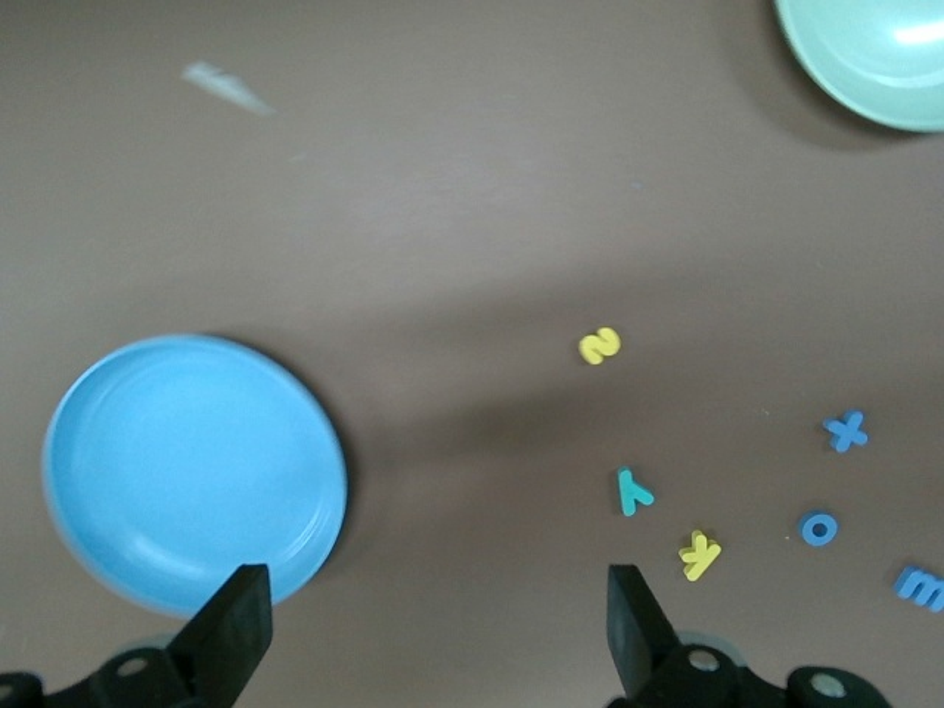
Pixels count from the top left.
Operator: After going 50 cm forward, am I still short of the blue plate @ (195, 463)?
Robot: nope
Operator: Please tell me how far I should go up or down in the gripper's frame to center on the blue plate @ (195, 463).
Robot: 2.9 cm down
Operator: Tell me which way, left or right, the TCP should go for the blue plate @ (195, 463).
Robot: left
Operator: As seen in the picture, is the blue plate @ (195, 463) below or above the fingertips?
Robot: above
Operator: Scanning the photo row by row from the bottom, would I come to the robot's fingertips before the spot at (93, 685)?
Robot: nope
